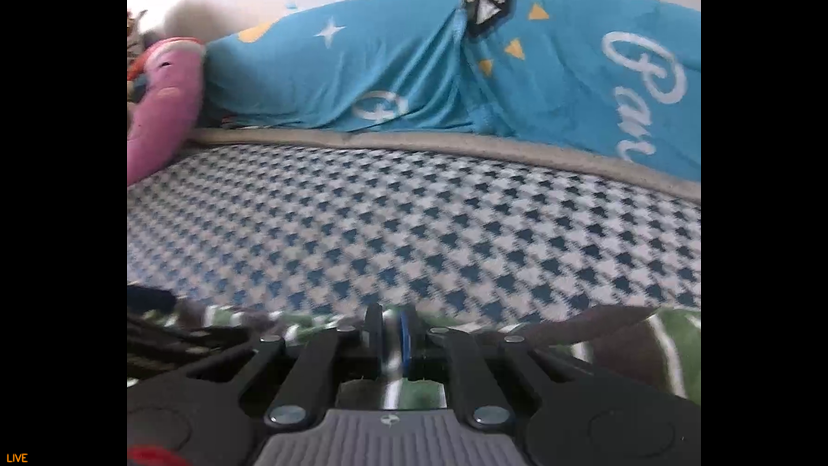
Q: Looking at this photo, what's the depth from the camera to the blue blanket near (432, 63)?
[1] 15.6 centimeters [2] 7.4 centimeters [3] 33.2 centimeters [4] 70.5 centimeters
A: 3
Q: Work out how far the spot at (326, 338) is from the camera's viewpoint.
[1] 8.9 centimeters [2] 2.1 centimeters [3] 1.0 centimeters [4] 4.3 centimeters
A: 1
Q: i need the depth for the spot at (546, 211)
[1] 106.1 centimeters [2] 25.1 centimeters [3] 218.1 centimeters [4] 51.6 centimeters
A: 2
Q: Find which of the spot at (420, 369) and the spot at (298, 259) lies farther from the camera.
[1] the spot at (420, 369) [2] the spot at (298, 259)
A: 2
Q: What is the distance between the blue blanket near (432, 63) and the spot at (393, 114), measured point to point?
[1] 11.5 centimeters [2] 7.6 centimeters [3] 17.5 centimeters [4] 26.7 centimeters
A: 2
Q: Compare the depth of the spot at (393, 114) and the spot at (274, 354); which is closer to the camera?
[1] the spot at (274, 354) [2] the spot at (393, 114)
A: 1
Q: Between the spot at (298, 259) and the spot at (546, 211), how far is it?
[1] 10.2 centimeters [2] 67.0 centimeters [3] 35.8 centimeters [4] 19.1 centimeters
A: 4
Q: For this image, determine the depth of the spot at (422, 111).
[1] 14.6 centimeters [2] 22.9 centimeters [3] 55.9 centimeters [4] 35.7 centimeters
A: 4
